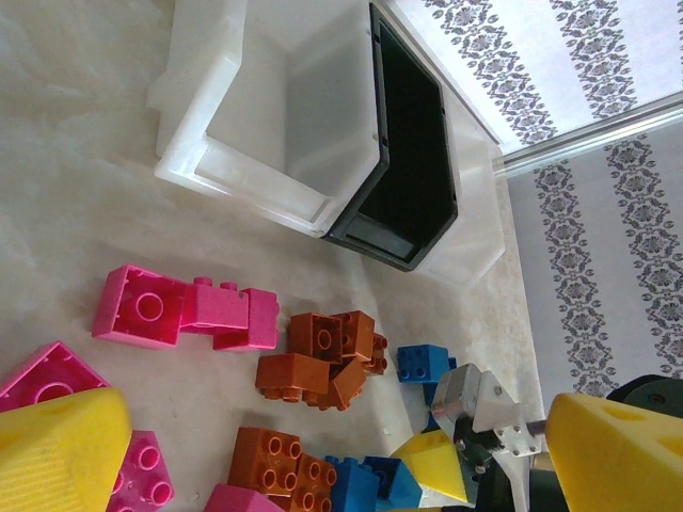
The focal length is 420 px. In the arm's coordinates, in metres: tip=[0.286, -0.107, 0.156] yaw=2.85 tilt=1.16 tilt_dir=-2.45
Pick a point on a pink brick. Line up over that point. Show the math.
Pink brick: pixel (143, 488)
Going straight down, the gripper lands at: (70, 422)
Offset right in the picture ~ 0.025 m
Offset up in the picture ~ -0.025 m
Picture right, in the arm's axes = (cos(yaw), sin(yaw)) = (cos(2.85), sin(2.85)) = (-0.958, 0.287)
Picture up, in the arm's axes = (-sin(yaw), cos(yaw)) = (-0.287, -0.958)
Move = offset right * picture right + offset up * picture up = 0.025 * (-0.958, 0.287) + (-0.025) * (-0.287, -0.958) = (-0.017, 0.031) m
Goal = tip + move = (0.286, -0.107) + (-0.017, 0.031) = (0.269, -0.076) m
Distance to move = sqrt((-0.017)**2 + 0.031**2) = 0.035 m
Lined up before the move (within 0.02 m)? 0.035 >= 0.02, so no
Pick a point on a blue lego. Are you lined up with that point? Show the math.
Blue lego: pixel (354, 491)
Going straight down, the gripper lands at: (70, 422)
Offset right in the picture ~ 0.157 m
Offset up in the picture ~ -0.034 m
Picture right, in the arm's axes = (cos(yaw), sin(yaw)) = (cos(2.85), sin(2.85)) = (-0.958, 0.287)
Picture up, in the arm's axes = (-sin(yaw), cos(yaw)) = (-0.287, -0.958)
Move = offset right * picture right + offset up * picture up = 0.157 * (-0.958, 0.287) + (-0.034) * (-0.287, -0.958) = (-0.141, 0.078) m
Goal = tip + move = (0.286, -0.107) + (-0.141, 0.078) = (0.145, -0.029) m
Distance to move = sqrt((-0.141)**2 + 0.078**2) = 0.161 m
Lined up (within 0.02 m)? 0.161 >= 0.02, so no
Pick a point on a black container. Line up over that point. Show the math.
Black container: pixel (403, 207)
Going straight down, the gripper lands at: (70, 422)
Offset right in the picture ~ 0.224 m
Offset up in the picture ~ 0.194 m
Picture right, in the arm's axes = (cos(yaw), sin(yaw)) = (cos(2.85), sin(2.85)) = (-0.958, 0.287)
Picture up, in the arm's axes = (-sin(yaw), cos(yaw)) = (-0.287, -0.958)
Move = offset right * picture right + offset up * picture up = 0.224 * (-0.958, 0.287) + 0.194 * (-0.287, -0.958) = (-0.270, -0.122) m
Goal = tip + move = (0.286, -0.107) + (-0.270, -0.122) = (0.016, -0.229) m
Distance to move = sqrt((-0.270)**2 + (-0.122)**2) = 0.296 m
Lined up before the move (within 0.02 m)? 0.296 >= 0.02, so no
